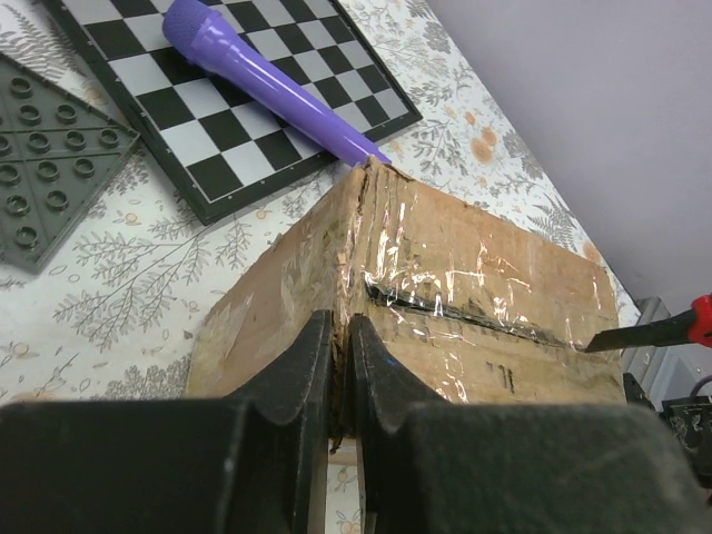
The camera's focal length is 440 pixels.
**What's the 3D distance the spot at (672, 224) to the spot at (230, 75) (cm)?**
64.0 centimeters

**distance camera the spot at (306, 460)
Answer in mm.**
72 millimeters

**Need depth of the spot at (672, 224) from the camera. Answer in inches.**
24.9 inches

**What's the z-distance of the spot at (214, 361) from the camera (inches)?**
9.4 inches

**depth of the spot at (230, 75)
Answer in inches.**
14.8 inches

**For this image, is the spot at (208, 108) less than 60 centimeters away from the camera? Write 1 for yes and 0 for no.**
1

